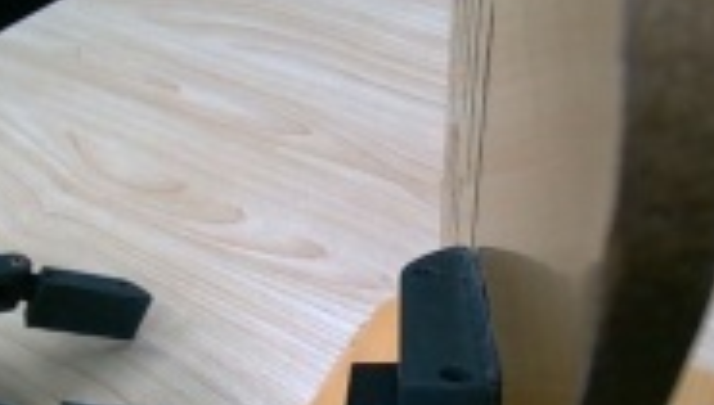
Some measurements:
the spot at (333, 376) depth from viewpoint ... 287 millimetres.
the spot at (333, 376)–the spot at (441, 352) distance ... 205 millimetres.
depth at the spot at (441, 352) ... 88 millimetres.
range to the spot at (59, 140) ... 458 millimetres.
